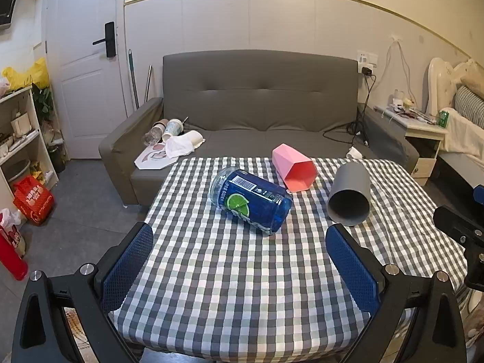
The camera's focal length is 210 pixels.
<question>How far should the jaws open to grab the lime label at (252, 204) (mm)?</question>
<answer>Approximately 65 mm.</answer>
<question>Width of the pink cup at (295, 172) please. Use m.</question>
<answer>Maybe 0.063 m.</answer>
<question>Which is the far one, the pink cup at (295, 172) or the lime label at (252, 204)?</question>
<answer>The pink cup lies farther out.</answer>
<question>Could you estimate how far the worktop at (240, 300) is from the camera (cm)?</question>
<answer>Its depth is about 20.5 cm.</answer>
